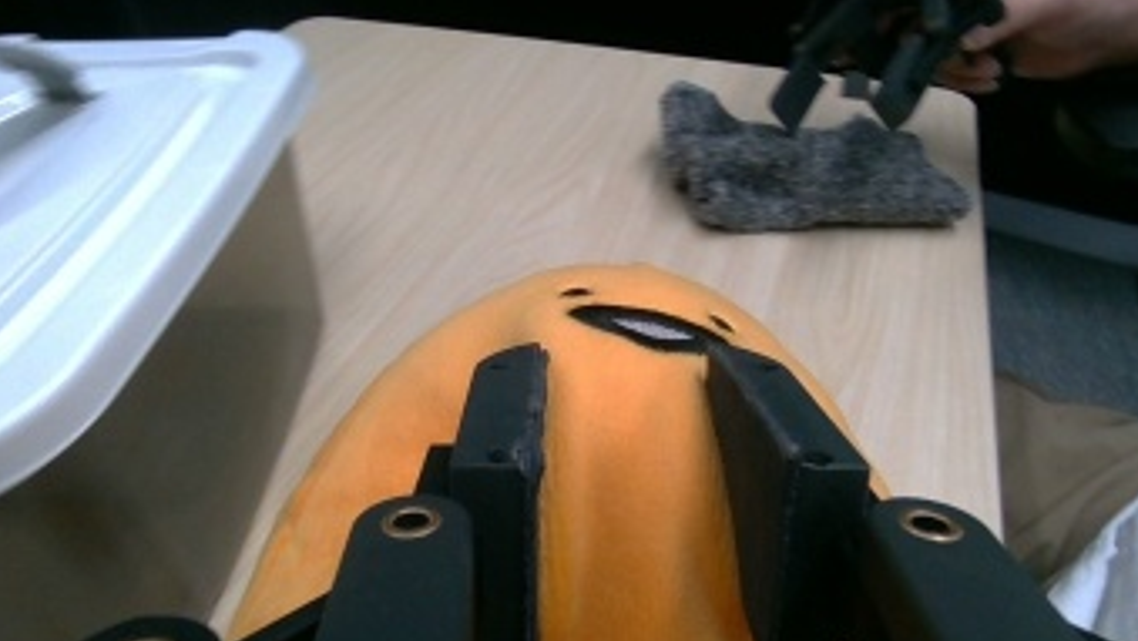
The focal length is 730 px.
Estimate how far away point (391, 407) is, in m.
0.140
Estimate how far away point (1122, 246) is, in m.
1.378
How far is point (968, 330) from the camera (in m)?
0.360
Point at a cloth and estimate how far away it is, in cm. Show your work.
Location: (760, 179)
Endpoints: (663, 148), (969, 206)
Size in pixels = sqrt((969 - 663)^2 + (206 - 148)^2) = 311 px
Real size: about 17.8 cm
Distance = focal length * real size / size in pixels = 730 * 17.8 / 311 = 41.8 cm
